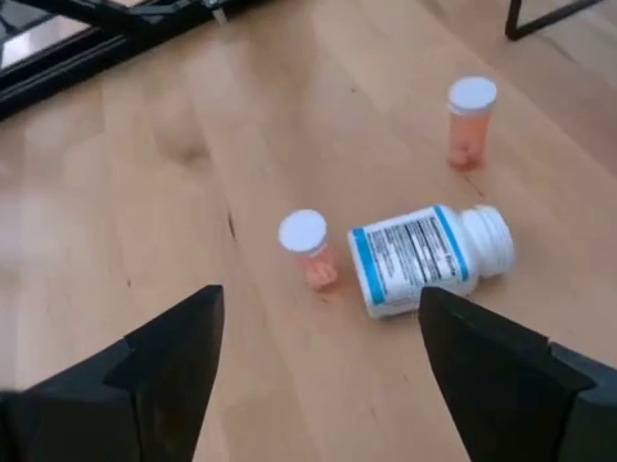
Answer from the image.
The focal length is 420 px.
Input: From this view, does the white cap located at [304, 229] appear wider than 4 centimetres? Return JSON.
Output: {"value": false}
Input: in this photo, which way does the white cap located at [304, 229] have to slide to end up at the pinkish-orange bottle located at [472, 94]: right or left? Return JSON.
Output: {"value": "right"}
Input: As the image shows it, is the white cap located at [304, 229] left or right of the small white-capped medicine bottle located at [437, 248]? Return JSON.
Output: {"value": "left"}
Input: Against the white cap located at [304, 229], is the pinkish-orange bottle located at [472, 94] down or up in the picture? Return JSON.
Output: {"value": "up"}
Input: Which way, up or down in the image, would the small white-capped medicine bottle located at [437, 248] have to slide to end up at the pinkish-orange bottle located at [472, 94]? Return JSON.
Output: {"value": "up"}
